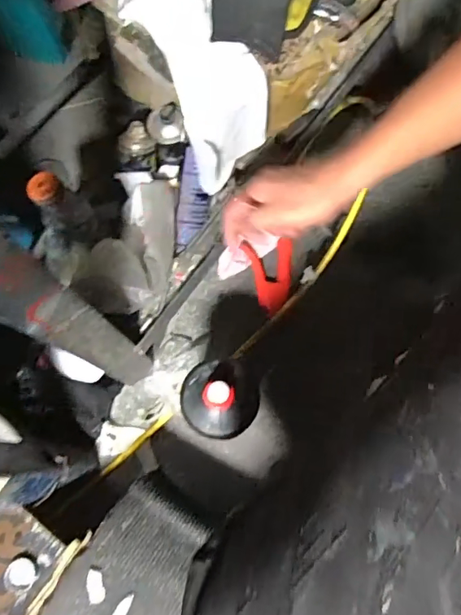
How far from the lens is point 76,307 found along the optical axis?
0.418 meters

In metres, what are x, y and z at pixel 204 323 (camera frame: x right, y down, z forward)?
(-0.041, 0.023, 0.763)

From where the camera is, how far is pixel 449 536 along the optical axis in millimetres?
222

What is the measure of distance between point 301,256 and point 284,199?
305 millimetres

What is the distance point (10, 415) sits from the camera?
2.010ft

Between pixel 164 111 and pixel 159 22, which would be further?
pixel 164 111

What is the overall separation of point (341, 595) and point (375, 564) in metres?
0.019

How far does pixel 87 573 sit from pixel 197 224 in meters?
0.442

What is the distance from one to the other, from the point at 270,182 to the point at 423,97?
153 mm

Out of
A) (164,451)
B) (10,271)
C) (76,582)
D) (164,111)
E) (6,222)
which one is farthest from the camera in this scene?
(164,451)

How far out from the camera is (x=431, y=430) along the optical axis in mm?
256

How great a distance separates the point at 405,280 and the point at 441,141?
379 mm

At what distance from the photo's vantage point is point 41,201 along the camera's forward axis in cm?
57.5

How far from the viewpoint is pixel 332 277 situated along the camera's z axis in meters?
0.788

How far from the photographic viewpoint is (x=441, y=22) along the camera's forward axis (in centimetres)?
75.4

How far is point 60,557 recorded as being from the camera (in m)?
0.517

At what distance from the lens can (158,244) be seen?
25.99 inches

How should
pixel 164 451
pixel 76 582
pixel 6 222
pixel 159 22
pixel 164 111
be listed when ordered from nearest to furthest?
pixel 159 22
pixel 76 582
pixel 6 222
pixel 164 111
pixel 164 451

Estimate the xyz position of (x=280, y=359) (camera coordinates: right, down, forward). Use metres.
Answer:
(0.079, 0.080, 0.784)

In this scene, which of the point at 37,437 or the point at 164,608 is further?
the point at 37,437

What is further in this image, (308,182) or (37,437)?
(37,437)

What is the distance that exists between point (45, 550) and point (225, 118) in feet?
1.608

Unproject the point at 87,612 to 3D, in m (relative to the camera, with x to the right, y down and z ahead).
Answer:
(-0.139, 0.294, 0.490)
